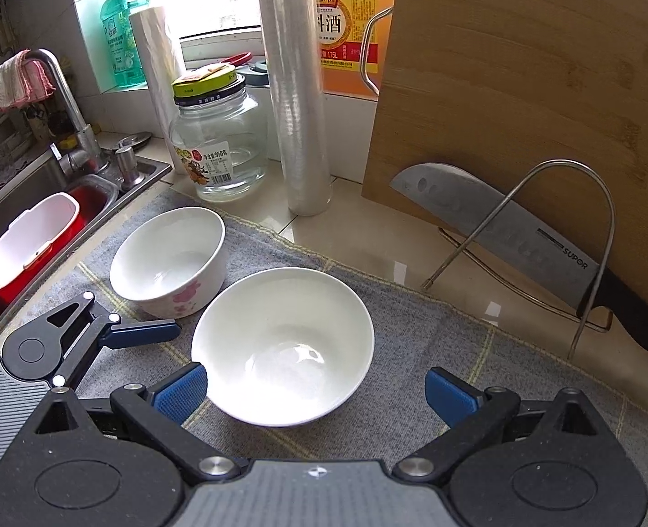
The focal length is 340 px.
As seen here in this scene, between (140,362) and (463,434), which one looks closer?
(463,434)

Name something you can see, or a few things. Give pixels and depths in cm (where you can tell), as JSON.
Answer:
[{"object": "small bowl", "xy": [170, 259], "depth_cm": 30.2}, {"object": "knife", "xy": [511, 236], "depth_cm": 21.6}, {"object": "cling-film roll", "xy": [297, 104]}, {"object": "bamboo cutting board", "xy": [534, 113], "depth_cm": 18.0}, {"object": "sink", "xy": [28, 191]}]

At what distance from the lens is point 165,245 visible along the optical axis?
0.977 ft

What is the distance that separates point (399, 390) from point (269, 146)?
34.1 cm

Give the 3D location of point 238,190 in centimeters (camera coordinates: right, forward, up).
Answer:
(-9.9, 38.3, 8.6)

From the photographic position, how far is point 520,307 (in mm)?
259

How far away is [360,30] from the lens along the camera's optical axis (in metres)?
0.270

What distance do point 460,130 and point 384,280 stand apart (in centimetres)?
14.0

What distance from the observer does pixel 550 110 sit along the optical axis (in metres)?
0.171

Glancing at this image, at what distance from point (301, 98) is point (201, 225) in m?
0.144

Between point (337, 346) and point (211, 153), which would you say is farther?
point (211, 153)

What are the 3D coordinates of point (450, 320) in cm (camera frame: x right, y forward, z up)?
(10.2, 25.6, -4.5)

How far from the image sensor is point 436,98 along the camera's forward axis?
215mm

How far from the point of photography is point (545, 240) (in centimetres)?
19.8

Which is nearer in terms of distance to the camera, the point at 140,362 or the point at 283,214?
the point at 140,362

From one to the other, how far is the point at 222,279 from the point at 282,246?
0.237ft

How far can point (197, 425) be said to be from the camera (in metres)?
0.208

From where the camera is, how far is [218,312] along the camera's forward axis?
219 millimetres
